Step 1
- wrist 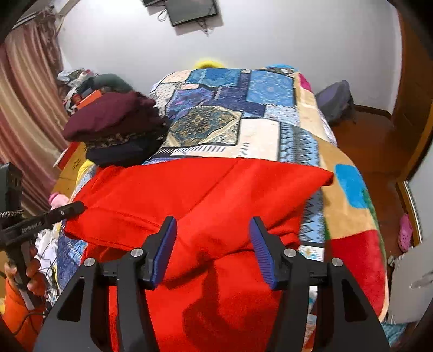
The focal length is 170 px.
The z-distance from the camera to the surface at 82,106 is 105.1 cm.
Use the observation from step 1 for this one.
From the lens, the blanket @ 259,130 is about 32.0 cm away.
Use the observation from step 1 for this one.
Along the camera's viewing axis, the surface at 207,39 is 100.2 cm out.
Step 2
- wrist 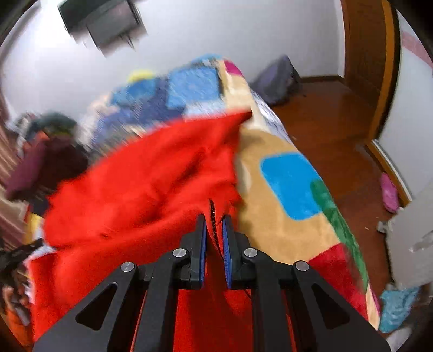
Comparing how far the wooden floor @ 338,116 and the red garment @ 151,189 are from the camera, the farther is the wooden floor.
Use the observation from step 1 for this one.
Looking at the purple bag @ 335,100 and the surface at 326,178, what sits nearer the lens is the surface at 326,178.
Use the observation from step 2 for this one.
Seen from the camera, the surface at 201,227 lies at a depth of 9.6 cm.
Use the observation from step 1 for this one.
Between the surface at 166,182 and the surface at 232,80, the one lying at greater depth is the surface at 232,80.
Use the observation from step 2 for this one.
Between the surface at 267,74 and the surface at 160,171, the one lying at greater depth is the surface at 267,74.
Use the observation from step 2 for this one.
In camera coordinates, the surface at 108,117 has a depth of 52.1 cm.
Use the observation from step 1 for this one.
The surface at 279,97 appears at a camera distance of 55.6 cm.
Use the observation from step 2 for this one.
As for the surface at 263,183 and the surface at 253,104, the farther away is the surface at 253,104.
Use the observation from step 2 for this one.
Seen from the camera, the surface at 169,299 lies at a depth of 4.8 cm.
